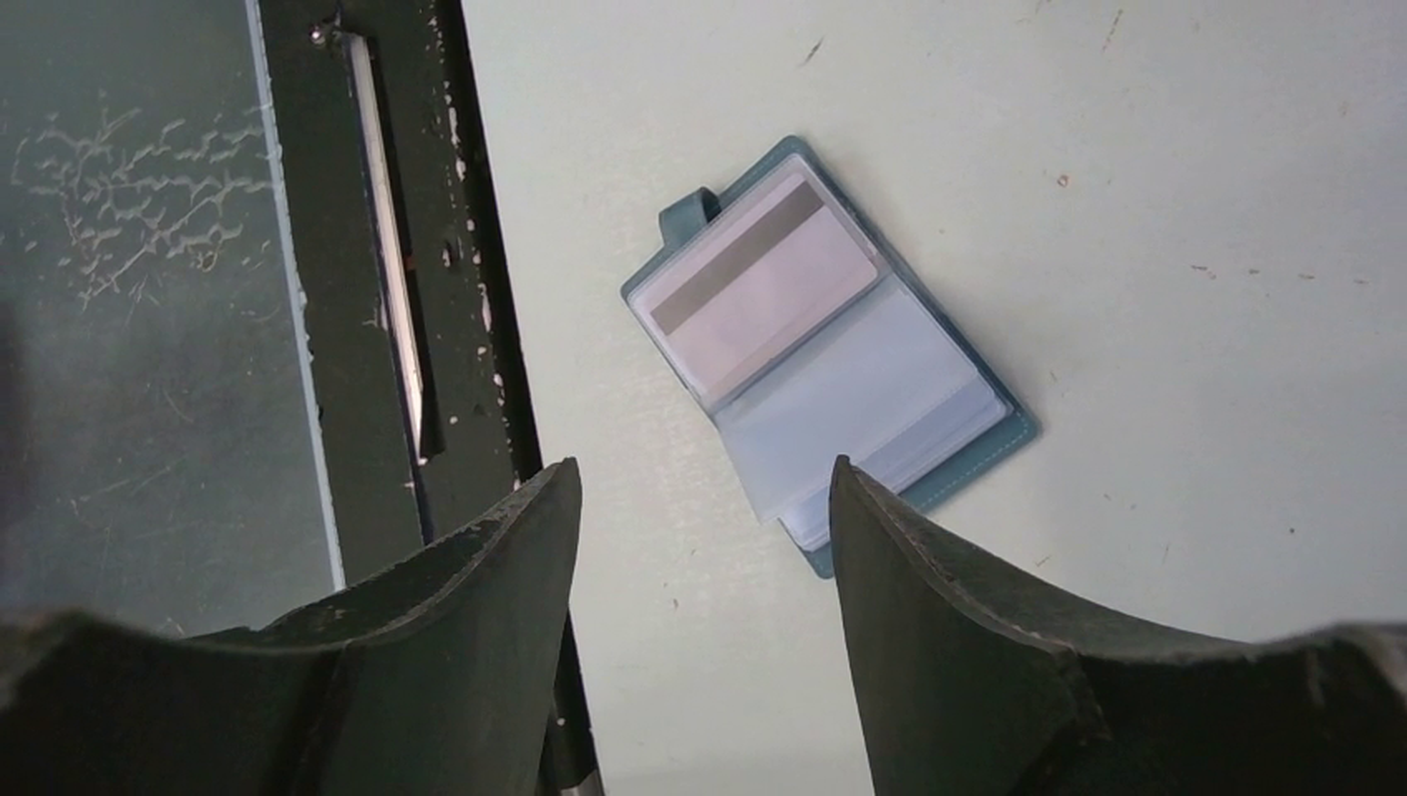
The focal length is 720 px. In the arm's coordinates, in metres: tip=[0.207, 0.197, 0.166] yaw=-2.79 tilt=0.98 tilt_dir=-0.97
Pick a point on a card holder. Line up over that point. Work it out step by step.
Card holder: at (823, 360)
Where the gripper would land: (833, 453)
Error right in the picture ≈ -0.001 m
Error up in the picture ≈ 0.038 m
Picture right, in the arm's axes = (cos(yaw), sin(yaw)) = (cos(-2.79), sin(-2.79)) = (-0.939, -0.344)
Picture up, in the arm's axes = (-sin(yaw), cos(yaw)) = (0.344, -0.939)
Move = error right × picture right + error up × picture up = -0.001 × (-0.939, -0.344) + 0.038 × (0.344, -0.939) = (0.014, -0.035) m
Goal = tip + move = (0.207, 0.197) + (0.014, -0.035) = (0.221, 0.162) m
Length of the move = √(0.014² + (-0.035)²) = 0.038 m
Already lined up (within 0.02 m)? 0.038 ≥ 0.02, so no
